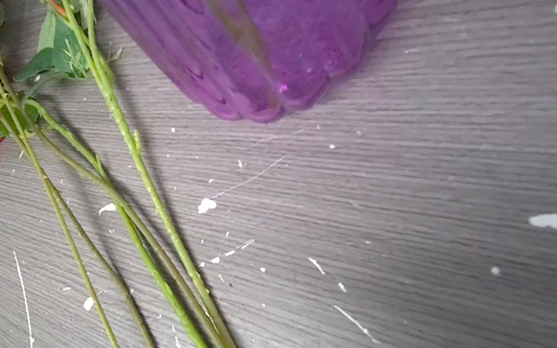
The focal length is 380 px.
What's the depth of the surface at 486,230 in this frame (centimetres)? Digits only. 16.1
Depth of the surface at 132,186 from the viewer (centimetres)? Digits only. 22.4
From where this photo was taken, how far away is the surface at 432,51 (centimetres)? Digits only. 18.1
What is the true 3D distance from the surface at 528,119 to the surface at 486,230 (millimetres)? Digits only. 39
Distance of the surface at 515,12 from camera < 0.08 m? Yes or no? No
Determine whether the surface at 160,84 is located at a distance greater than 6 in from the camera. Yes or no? Yes
